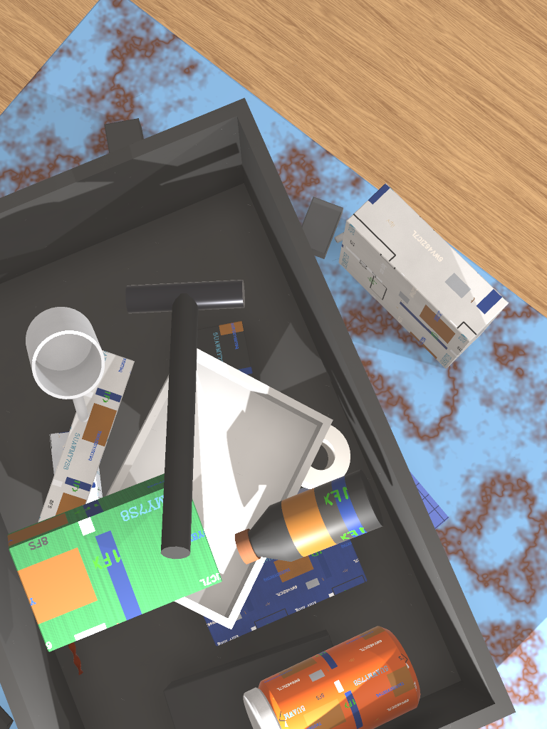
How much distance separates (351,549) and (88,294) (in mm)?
393

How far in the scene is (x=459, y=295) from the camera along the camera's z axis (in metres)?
1.222

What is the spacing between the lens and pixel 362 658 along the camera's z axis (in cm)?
118.2

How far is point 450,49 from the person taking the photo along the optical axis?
87.64 inches

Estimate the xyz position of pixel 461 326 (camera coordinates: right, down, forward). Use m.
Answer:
(0.175, -0.035, 1.218)

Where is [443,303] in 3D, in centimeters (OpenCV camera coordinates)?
(15.9, -5.7, 122.1)

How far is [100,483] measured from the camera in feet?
4.495

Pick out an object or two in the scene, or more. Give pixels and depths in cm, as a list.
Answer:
- block [321, 225]: 139.1 cm

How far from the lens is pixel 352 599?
4.438ft

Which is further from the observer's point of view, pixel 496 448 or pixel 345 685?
pixel 496 448

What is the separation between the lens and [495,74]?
7.280ft

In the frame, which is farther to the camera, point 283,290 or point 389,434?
point 283,290

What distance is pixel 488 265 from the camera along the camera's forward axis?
217.0cm

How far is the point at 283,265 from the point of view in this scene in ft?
4.465

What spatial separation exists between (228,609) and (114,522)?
16.8 centimetres

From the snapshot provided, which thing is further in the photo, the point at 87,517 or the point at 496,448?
the point at 496,448

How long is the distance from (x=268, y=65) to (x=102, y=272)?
0.931 metres

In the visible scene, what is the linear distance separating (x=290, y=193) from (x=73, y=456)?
0.385m
